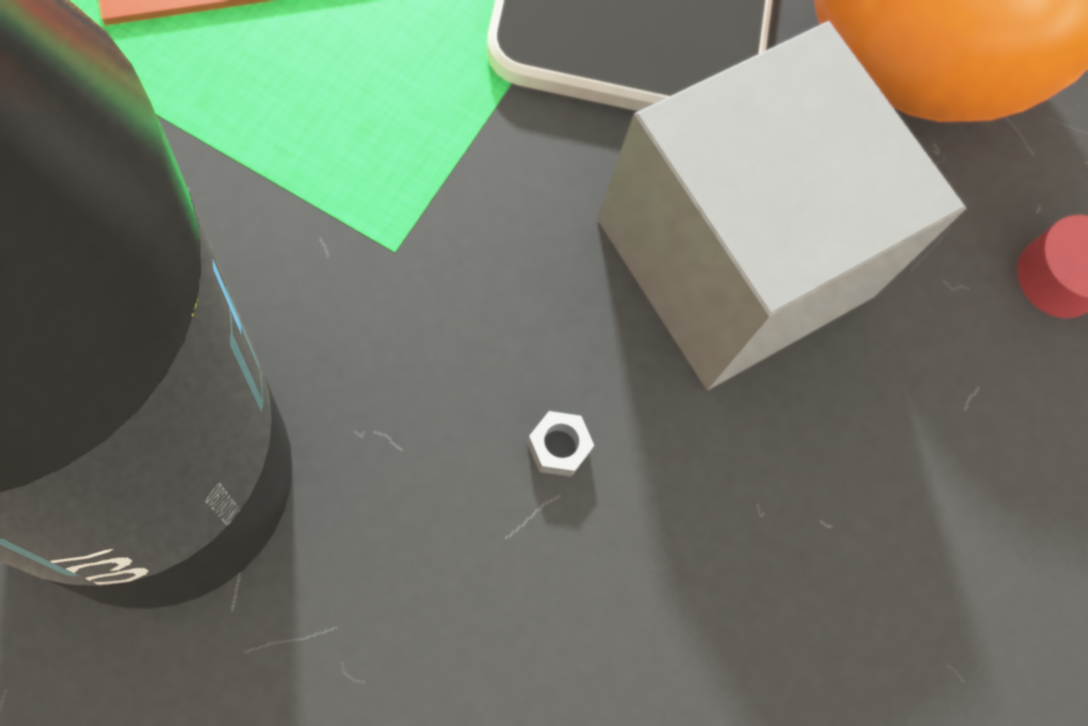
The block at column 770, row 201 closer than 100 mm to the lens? no
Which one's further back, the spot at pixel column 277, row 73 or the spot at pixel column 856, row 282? the spot at pixel column 277, row 73
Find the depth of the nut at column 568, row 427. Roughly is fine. 259 mm
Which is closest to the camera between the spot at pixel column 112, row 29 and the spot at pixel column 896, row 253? the spot at pixel column 896, row 253
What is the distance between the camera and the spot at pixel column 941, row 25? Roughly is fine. 250 mm
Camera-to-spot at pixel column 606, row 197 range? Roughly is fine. 269 mm
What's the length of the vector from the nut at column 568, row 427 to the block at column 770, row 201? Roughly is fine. 69 mm
